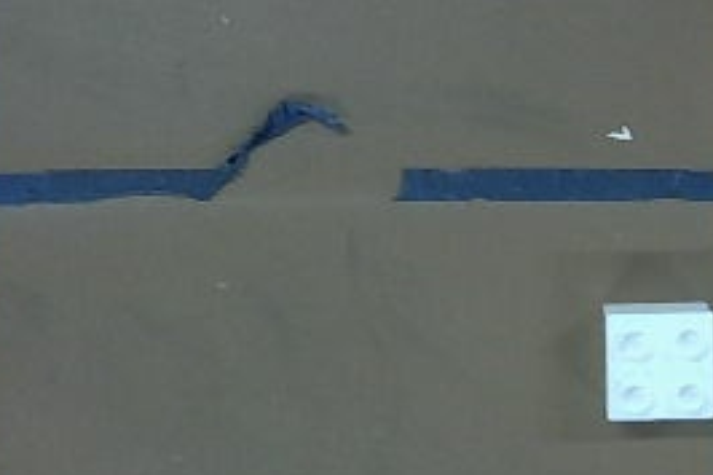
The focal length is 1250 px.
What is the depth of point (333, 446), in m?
0.386
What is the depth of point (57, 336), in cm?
38.3
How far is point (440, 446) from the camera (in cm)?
38.5
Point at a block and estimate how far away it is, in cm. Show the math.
Pixel: (658, 339)
Opposite edges: (660, 304), (660, 419)
Span in pixels = 419 - 304 = 115 px
True span ≈ 3.4 cm
Depth = focal length × true span / span in pixels = 1250 × 3.4 / 115 = 37.0 cm
